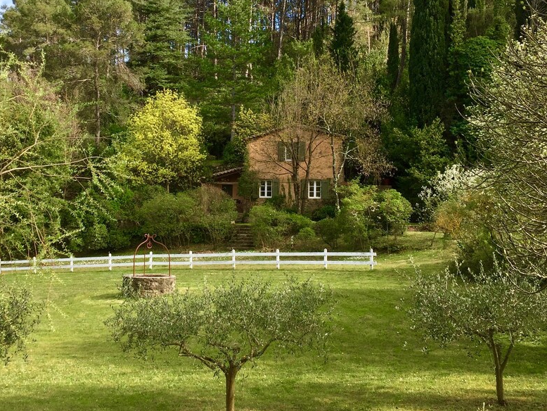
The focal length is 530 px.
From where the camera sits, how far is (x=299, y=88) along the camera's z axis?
105 ft

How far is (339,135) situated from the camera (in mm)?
32817

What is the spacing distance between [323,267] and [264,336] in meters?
12.8

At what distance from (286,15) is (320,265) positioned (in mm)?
37573

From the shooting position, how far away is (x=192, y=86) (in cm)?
3926

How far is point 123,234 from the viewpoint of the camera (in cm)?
3070

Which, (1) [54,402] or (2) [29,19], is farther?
(2) [29,19]

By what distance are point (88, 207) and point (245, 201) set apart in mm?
27307

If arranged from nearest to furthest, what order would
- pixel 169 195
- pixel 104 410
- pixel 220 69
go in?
pixel 104 410, pixel 169 195, pixel 220 69

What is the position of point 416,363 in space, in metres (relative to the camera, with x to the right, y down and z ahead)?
(3.69, 4.08, 14.55)

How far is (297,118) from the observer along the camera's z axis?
32025mm

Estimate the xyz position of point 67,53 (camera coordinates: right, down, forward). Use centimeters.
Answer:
(-1432, -1055, 3521)

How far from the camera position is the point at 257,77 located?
3956 cm

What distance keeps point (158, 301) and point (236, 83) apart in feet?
94.6

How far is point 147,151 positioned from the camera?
32.5m

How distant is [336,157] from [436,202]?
7131 mm

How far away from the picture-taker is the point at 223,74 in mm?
40035

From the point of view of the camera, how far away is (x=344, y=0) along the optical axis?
49.4m

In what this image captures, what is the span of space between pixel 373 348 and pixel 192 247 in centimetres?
1643

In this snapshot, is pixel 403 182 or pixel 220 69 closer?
pixel 403 182

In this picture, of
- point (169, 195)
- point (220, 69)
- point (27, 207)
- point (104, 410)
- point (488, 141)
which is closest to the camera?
point (27, 207)

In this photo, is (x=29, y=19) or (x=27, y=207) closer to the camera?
(x=27, y=207)

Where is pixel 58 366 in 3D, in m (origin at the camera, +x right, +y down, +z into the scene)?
(-5.58, 4.14, 13.65)
